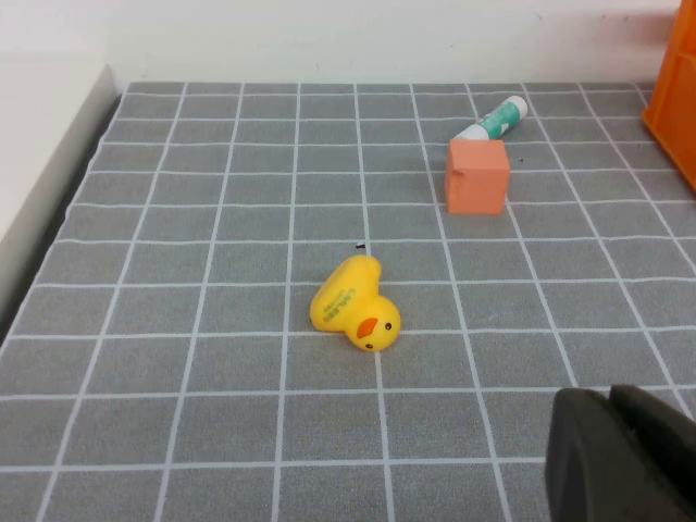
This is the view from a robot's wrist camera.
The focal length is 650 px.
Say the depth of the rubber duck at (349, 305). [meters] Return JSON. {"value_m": 0.310}
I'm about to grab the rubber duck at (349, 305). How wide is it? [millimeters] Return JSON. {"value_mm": 41}
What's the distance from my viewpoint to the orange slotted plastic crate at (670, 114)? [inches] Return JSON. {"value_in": 18.2}
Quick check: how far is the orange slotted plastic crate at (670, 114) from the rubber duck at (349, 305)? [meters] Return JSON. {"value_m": 0.299}
